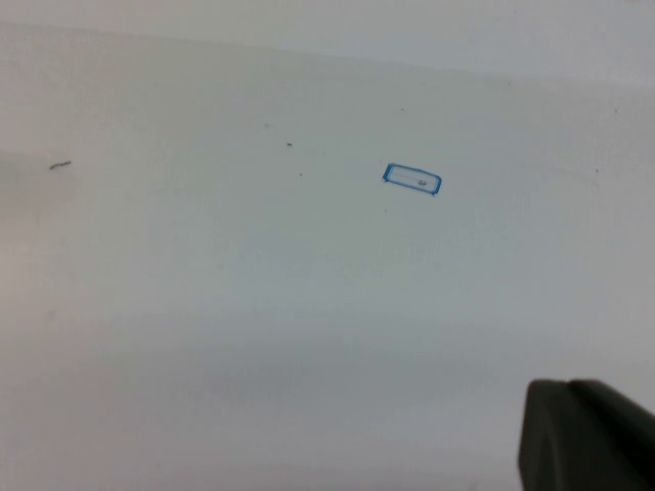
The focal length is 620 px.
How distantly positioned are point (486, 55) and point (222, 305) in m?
0.339

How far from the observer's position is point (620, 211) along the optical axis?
0.406 meters

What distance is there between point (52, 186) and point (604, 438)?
336 millimetres

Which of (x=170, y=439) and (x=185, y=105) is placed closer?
(x=170, y=439)

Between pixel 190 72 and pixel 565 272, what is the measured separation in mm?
304

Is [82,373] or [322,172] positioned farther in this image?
[322,172]

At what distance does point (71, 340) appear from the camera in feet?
0.927

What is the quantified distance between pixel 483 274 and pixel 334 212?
9.4cm

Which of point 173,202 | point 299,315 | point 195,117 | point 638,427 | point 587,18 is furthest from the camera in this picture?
point 587,18

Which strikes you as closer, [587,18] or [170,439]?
[170,439]

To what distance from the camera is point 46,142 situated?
0.386m

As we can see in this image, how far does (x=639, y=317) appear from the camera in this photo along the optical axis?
33.8 cm

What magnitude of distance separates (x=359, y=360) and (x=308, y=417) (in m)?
0.040

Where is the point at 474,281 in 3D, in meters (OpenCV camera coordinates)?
(0.086, 0.016, 0.343)

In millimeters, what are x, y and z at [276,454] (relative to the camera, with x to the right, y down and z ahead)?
(-17, 83, 255)

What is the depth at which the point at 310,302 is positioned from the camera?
0.317 metres

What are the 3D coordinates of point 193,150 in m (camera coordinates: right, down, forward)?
(-0.081, -0.066, 0.400)

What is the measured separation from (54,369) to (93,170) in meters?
0.145

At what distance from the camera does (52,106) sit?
1.362 ft

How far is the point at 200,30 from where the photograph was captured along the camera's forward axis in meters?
0.508

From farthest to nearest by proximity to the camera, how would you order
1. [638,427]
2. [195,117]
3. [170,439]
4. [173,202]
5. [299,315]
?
[195,117], [173,202], [299,315], [170,439], [638,427]

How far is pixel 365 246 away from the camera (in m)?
0.354

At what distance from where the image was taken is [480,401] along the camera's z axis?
0.286m
